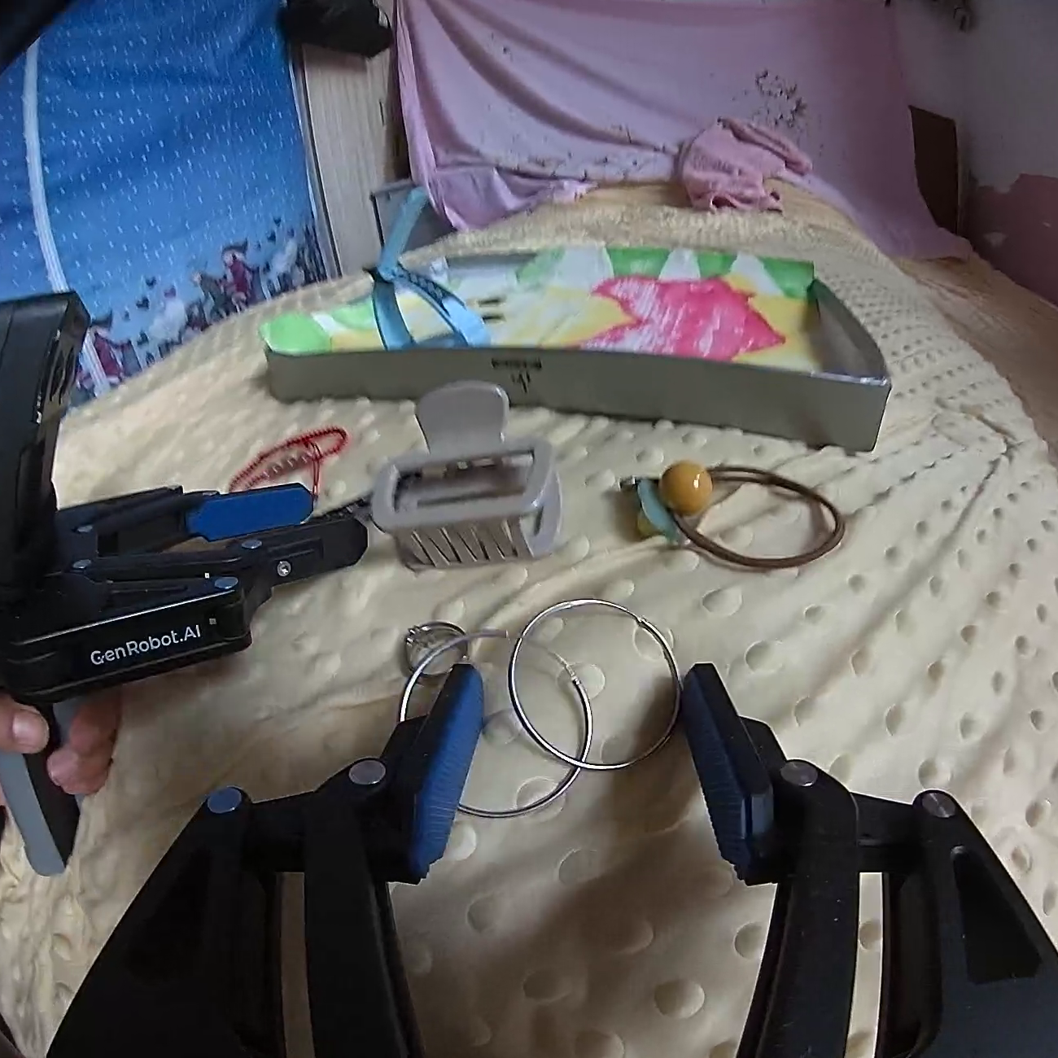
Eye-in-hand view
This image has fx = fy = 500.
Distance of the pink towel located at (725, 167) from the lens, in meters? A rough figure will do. about 0.91 meters
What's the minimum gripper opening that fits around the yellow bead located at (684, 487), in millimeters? about 17 millimeters
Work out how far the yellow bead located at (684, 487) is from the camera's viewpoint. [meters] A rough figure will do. about 0.16 meters
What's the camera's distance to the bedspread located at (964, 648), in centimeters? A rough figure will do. about 12 centimeters
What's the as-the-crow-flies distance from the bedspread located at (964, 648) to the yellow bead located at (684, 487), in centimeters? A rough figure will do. about 11 centimeters
